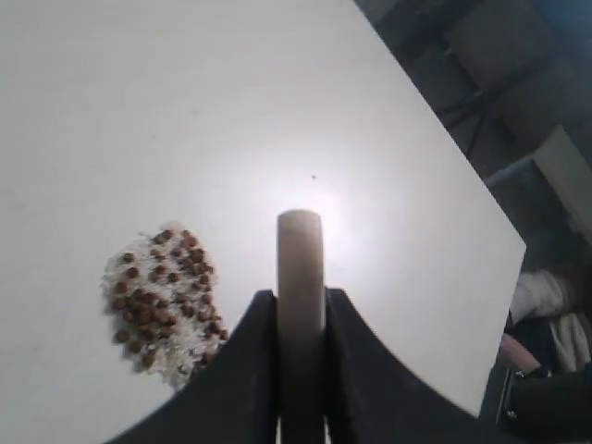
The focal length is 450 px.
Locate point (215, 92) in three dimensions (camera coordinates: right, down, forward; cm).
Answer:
(-8.4, -11.7, 48.7)

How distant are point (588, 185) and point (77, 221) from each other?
1.856 m

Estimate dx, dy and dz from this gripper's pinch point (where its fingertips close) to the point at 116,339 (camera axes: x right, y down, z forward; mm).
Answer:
(-115, 57, 173)

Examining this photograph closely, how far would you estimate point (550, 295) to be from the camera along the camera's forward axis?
1177 millimetres

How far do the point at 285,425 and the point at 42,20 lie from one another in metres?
0.407

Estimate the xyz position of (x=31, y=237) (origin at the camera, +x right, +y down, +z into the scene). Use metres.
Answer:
(-0.165, 0.023, 0.289)

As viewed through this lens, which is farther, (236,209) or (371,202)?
(371,202)

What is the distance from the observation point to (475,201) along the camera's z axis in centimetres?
84.6

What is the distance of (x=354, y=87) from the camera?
0.726 metres

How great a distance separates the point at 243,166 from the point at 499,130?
340.7cm

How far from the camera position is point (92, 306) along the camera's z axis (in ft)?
0.959

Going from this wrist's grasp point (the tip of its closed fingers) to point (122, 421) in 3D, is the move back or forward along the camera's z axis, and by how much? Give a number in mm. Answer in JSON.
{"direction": "forward", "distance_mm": 154}

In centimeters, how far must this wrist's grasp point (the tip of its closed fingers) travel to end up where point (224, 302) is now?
25.3

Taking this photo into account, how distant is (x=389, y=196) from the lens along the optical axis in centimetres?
63.1

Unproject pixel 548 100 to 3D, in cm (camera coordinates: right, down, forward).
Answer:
(176.7, -70.3, 320.2)

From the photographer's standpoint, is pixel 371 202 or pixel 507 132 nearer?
pixel 371 202

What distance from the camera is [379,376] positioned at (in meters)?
0.077

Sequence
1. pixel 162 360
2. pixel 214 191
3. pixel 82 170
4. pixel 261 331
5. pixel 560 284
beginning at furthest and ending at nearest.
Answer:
pixel 560 284, pixel 214 191, pixel 82 170, pixel 162 360, pixel 261 331

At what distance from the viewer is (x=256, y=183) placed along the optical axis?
1.498 ft

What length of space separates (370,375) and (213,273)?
29.9 centimetres

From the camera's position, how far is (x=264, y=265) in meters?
0.409

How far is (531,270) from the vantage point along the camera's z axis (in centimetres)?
126.4

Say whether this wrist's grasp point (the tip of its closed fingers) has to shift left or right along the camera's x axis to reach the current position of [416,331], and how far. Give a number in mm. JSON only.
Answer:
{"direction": "right", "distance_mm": 137}

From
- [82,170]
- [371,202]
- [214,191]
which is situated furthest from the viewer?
[371,202]

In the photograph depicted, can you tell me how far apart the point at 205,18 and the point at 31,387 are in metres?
0.435

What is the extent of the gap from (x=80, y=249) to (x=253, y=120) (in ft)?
0.831

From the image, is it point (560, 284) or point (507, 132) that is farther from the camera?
point (507, 132)
